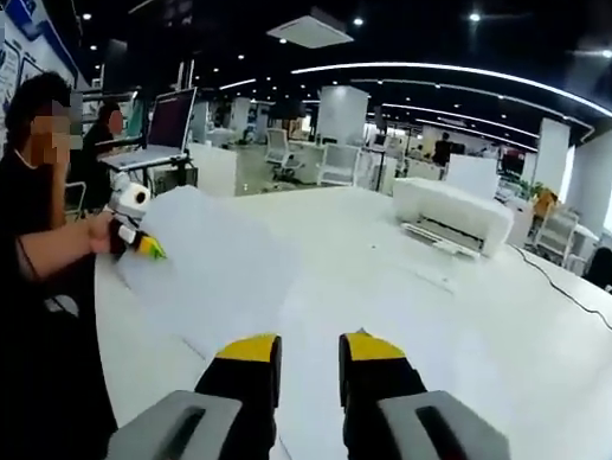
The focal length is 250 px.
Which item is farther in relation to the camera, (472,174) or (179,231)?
(472,174)

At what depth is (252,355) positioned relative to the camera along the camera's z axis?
8.8 centimetres

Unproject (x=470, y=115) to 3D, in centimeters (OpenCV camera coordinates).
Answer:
(400.8, -275.3, 462.8)

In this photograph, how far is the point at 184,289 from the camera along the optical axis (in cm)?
32.7

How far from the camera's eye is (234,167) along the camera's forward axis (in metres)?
2.22

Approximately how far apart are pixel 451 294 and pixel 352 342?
17.85 inches

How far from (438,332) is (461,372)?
89 millimetres

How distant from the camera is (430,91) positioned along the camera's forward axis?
4759mm

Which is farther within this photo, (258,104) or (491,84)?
(258,104)

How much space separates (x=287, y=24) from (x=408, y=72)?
10.600 ft

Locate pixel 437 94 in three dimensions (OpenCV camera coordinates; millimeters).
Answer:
(3161, -3241, 4741)

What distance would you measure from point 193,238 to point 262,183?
4.15m

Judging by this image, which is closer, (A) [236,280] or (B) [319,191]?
(A) [236,280]

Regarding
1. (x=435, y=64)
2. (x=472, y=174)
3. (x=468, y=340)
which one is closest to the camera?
(x=468, y=340)

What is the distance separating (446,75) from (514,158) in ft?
8.78

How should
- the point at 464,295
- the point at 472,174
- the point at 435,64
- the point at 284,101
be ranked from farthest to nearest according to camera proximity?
the point at 284,101, the point at 435,64, the point at 472,174, the point at 464,295

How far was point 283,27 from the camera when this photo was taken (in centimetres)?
255.4

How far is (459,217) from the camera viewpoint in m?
0.68

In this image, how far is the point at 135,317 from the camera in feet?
0.92

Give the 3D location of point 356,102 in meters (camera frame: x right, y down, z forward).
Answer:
(1.238, -3.097, 5.428)

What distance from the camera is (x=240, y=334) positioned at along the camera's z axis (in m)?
0.30

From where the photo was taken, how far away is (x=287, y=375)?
0.25 m

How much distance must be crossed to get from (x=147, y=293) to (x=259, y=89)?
604.3 centimetres
